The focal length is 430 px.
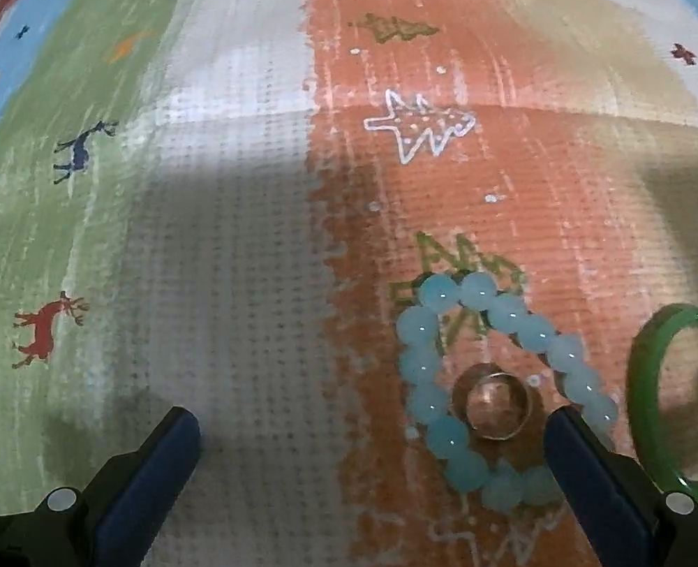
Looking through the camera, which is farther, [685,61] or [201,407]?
[685,61]

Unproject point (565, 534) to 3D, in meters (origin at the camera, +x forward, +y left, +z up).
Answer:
(0.095, -0.060, -0.071)

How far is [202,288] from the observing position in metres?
0.13

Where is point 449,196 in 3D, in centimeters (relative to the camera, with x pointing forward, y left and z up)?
(13.9, -3.3, 2.9)

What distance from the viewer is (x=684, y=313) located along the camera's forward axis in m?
0.12

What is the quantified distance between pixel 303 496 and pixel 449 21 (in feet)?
0.70

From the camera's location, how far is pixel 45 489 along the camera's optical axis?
10.0 cm

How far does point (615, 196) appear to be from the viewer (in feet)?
0.46

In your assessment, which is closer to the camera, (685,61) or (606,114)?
(606,114)

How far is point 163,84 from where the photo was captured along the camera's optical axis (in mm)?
166

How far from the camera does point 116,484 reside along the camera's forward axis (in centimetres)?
7.1

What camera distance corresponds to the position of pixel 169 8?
0.20 m

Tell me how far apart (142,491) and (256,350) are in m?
0.05

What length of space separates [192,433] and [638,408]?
0.13 metres

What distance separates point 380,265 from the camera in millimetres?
129

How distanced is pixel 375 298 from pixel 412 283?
0.039 feet

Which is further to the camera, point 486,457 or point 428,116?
point 428,116
